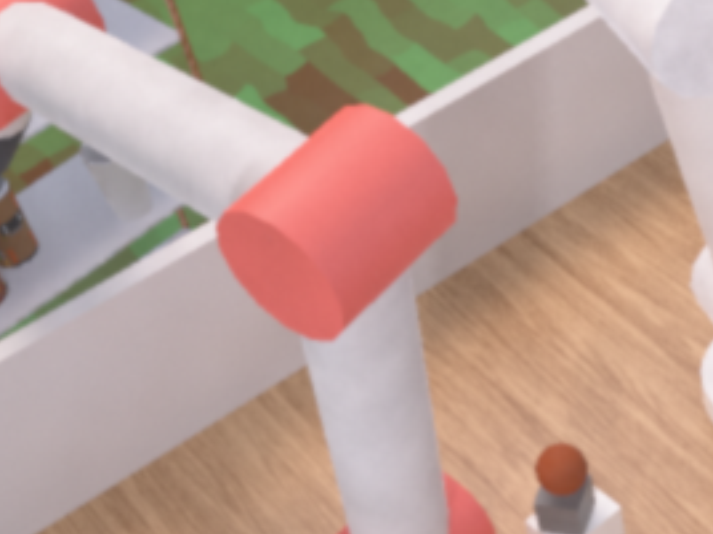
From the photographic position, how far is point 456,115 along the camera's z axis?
1.384 meters

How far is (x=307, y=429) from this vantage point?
1385 millimetres

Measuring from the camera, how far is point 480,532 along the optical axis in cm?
112.3

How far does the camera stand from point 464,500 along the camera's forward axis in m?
1.117

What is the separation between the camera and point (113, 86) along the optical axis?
1.010 meters
